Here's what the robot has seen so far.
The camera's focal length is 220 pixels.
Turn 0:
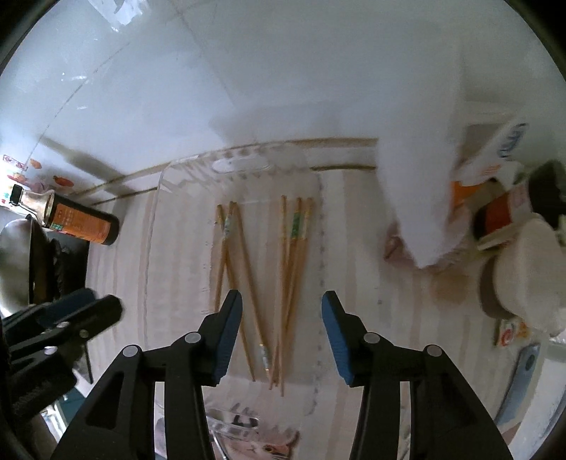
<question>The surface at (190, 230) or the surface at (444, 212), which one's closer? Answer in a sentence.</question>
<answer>The surface at (444, 212) is closest.</answer>
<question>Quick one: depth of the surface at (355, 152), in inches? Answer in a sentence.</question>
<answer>I'd estimate 8 inches.</answer>
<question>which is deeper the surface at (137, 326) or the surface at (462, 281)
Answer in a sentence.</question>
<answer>I'd go with the surface at (137, 326).</answer>
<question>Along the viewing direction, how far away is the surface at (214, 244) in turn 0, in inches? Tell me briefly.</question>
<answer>Approximately 10 inches.</answer>
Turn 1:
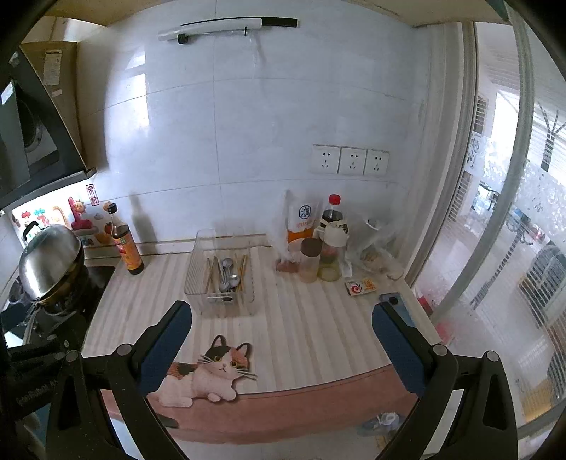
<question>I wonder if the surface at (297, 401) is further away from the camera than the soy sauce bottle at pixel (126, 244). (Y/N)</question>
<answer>N</answer>
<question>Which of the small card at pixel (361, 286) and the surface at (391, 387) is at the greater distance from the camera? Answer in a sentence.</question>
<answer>That's the small card at pixel (361, 286).</answer>
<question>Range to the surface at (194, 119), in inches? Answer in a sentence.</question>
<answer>It's roughly 18 inches from the lens.</answer>
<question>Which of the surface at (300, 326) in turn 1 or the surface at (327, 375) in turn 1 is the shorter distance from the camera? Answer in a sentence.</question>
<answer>The surface at (327, 375) in turn 1 sits closer.</answer>
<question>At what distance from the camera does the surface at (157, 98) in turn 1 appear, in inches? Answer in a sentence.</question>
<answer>It's about 16 inches away.</answer>
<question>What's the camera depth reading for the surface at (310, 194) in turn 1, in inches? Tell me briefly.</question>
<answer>About 26 inches from the camera.</answer>
